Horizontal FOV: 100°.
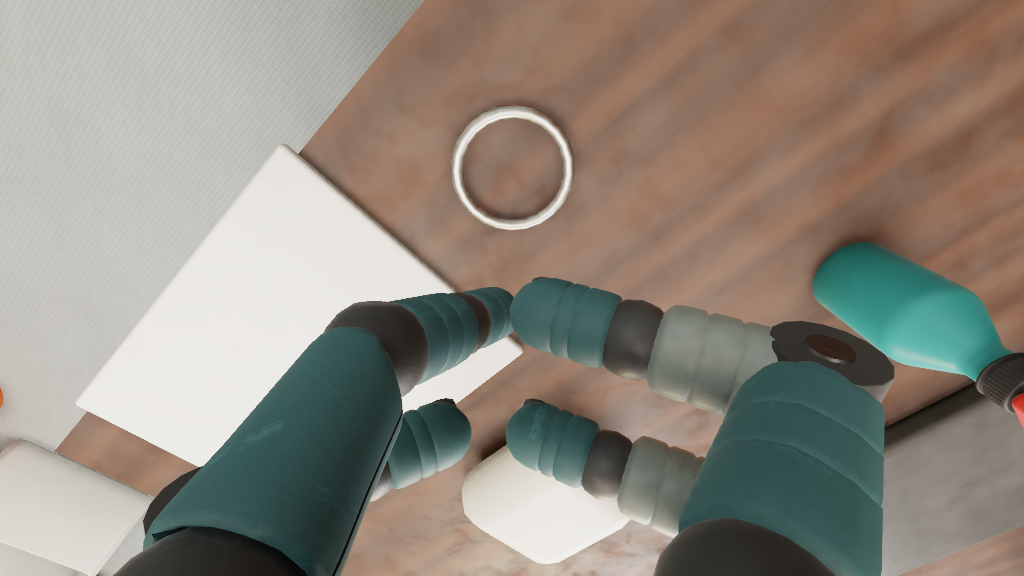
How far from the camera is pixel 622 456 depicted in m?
0.098

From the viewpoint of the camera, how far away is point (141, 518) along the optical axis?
5.190ft

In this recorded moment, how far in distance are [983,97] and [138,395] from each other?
634 mm

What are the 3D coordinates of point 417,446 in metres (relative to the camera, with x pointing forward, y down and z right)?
(0.101, 0.037, -0.022)

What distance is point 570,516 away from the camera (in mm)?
359

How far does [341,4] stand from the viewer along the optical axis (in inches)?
33.41

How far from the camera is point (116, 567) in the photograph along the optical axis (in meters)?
1.723

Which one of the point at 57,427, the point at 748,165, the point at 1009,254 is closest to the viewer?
the point at 748,165

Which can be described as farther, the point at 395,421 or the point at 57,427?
the point at 57,427

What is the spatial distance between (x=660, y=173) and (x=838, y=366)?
23.8cm

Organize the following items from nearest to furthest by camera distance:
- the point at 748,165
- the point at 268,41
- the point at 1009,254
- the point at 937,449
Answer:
the point at 748,165
the point at 1009,254
the point at 937,449
the point at 268,41

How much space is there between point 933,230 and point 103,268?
156.2cm

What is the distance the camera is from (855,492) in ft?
0.156

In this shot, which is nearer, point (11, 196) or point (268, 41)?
point (268, 41)

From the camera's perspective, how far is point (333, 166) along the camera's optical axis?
27.5 centimetres

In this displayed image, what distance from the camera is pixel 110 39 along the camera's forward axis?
86.5cm

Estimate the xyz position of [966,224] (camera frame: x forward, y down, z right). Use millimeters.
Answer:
(308, -45, 324)

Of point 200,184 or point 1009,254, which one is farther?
point 200,184

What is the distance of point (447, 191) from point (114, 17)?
1.039 m

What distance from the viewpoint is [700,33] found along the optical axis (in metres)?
0.246

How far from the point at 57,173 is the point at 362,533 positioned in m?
1.151

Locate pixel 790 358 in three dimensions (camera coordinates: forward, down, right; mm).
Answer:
(68, 11, 44)

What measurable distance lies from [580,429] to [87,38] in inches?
49.94
